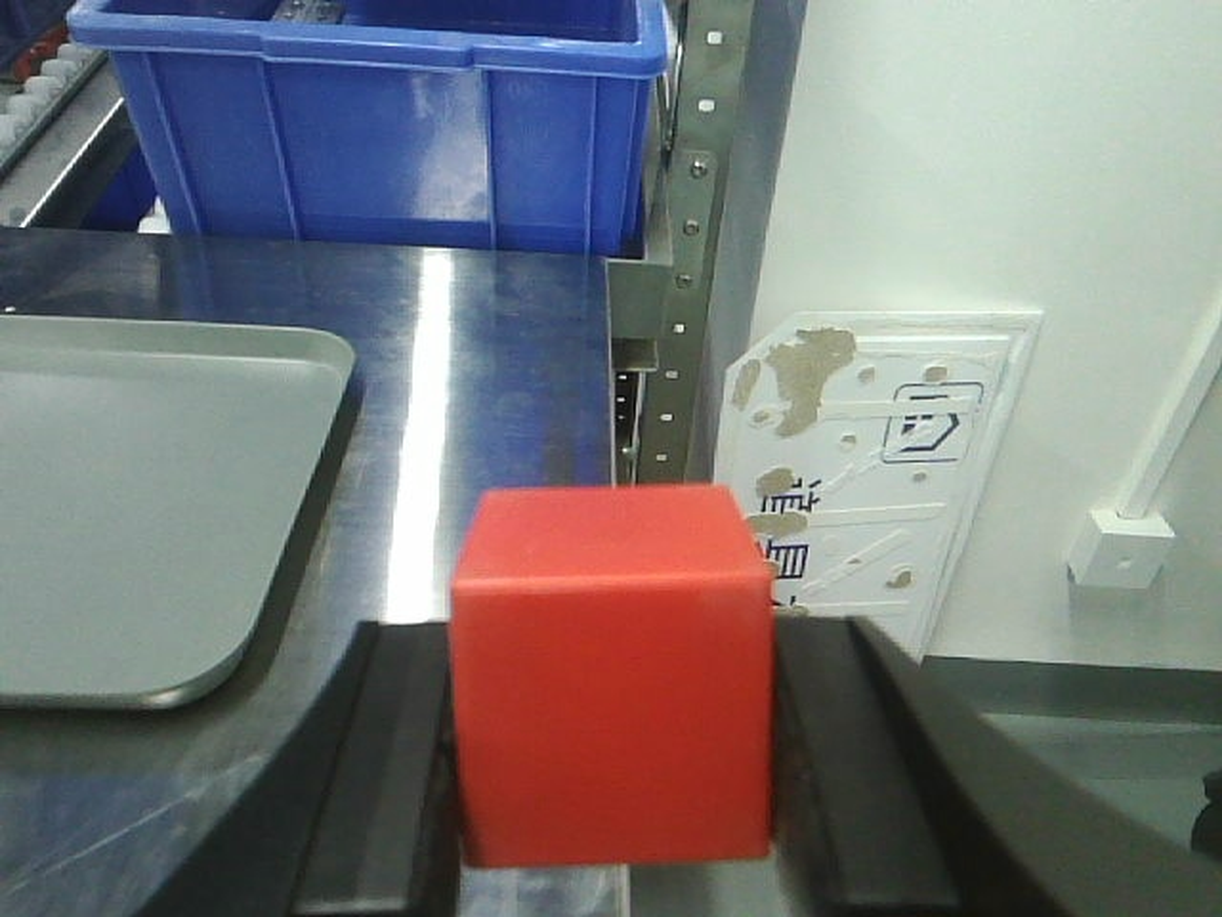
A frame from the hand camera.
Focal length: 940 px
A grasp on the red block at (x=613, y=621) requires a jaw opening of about 3 centimetres.
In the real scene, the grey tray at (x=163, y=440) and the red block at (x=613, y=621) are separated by 41 centimetres, point to point.
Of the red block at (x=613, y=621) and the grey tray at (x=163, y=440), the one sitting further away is the grey tray.
